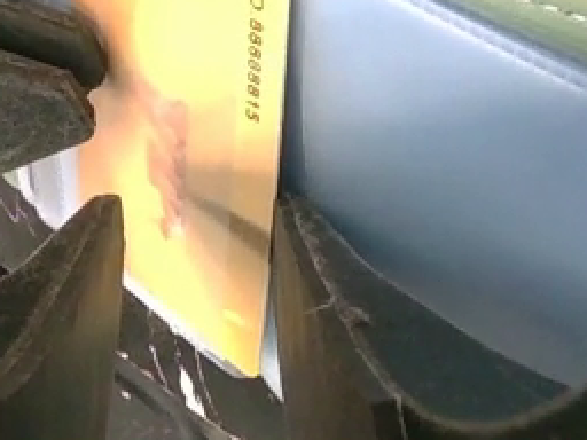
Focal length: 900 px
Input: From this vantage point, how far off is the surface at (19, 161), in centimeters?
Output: 15.3 centimeters
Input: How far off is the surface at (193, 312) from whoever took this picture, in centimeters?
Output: 18.4 centimeters
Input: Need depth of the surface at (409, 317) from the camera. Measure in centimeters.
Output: 9.6 centimeters
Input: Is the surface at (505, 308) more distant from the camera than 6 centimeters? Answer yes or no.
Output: yes
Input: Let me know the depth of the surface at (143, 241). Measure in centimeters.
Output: 18.4 centimeters
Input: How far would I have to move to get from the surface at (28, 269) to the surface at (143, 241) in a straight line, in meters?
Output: 0.077 meters
